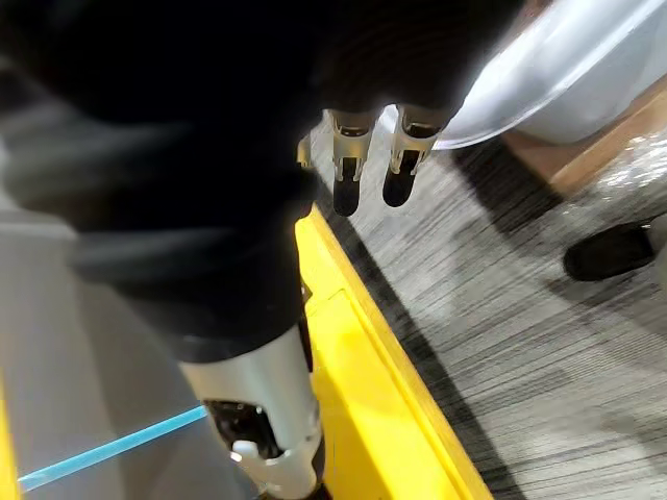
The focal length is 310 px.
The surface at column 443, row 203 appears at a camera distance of 66.1cm.
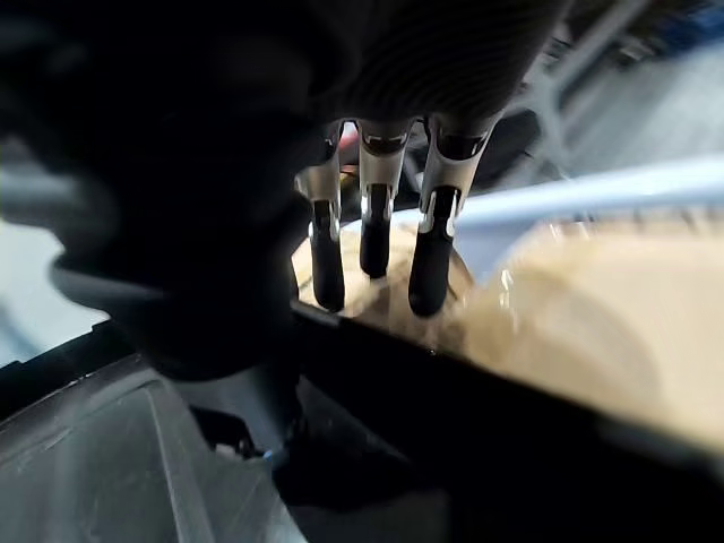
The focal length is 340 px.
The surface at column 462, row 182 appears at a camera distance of 10.1cm.
